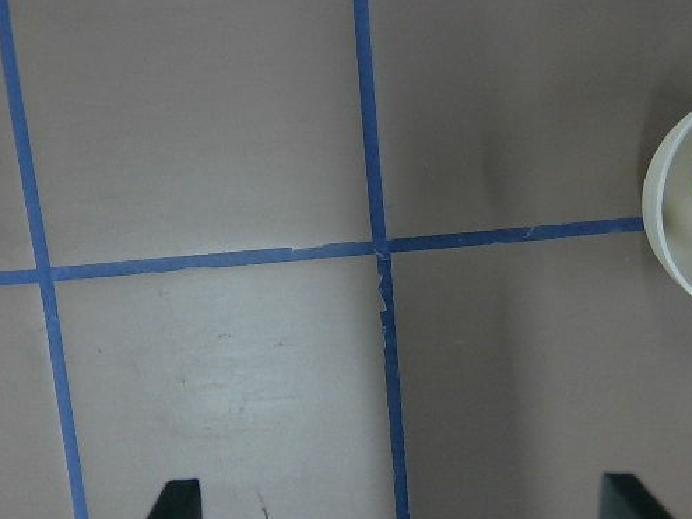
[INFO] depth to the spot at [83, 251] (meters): 0.457
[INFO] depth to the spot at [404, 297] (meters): 0.461
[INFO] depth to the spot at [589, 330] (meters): 0.464
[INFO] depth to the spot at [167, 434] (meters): 0.479
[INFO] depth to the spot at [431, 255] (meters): 0.456
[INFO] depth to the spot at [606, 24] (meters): 0.430
